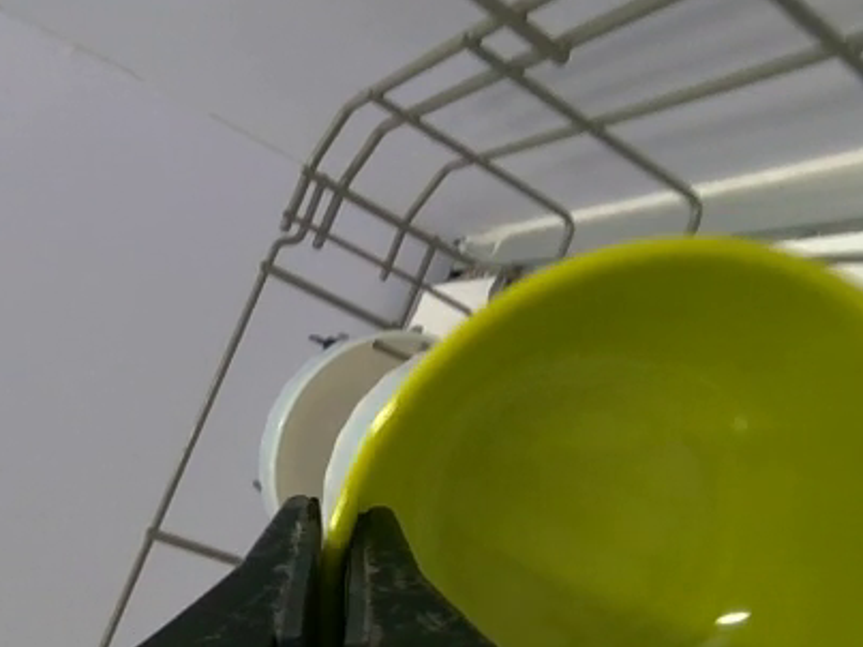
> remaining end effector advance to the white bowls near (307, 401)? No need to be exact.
14 cm
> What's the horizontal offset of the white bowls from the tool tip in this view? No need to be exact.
Left 2 cm
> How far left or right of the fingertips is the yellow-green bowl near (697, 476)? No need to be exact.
Right 7 cm
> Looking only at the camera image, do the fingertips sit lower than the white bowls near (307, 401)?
Yes
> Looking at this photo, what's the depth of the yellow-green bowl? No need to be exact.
16 cm
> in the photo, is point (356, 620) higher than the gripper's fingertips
No
